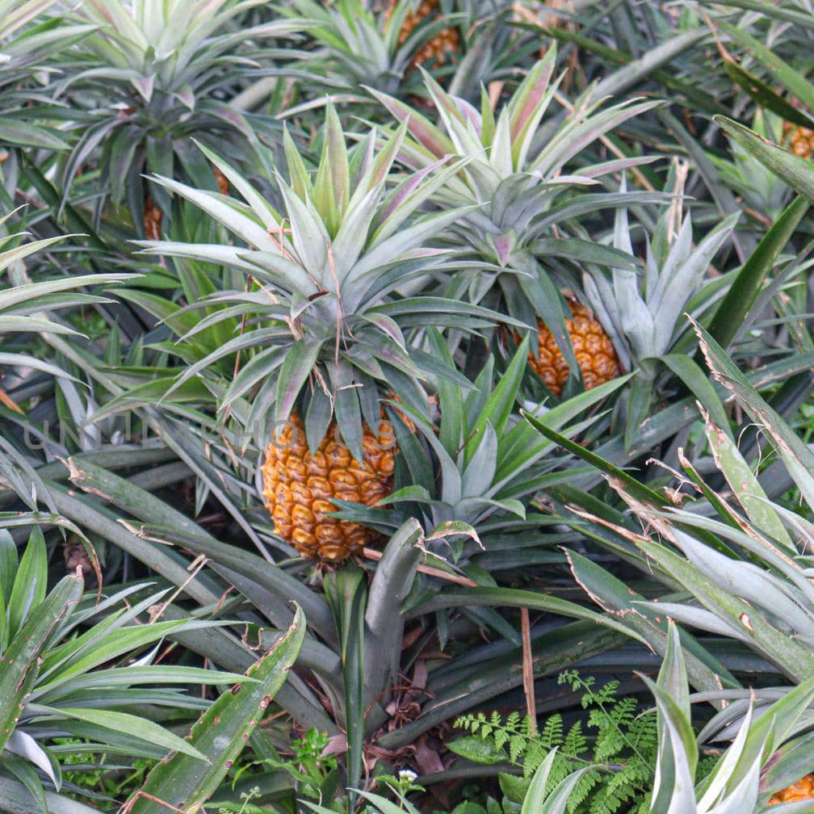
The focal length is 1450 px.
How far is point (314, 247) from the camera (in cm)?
107.4
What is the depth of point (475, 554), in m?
1.17
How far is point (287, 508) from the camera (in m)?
1.17
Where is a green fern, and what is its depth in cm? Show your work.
Position in the image: (576, 748)
Opposite edges: (455, 725), (711, 766)
Apparent size = sqrt((711 - 455)**2 + (766 - 725)**2) = 259 px
Actual size ~ 20.1 cm
Distance = focal length * actual size / apparent size = 1450 * 20.1 / 259 = 112.5 cm
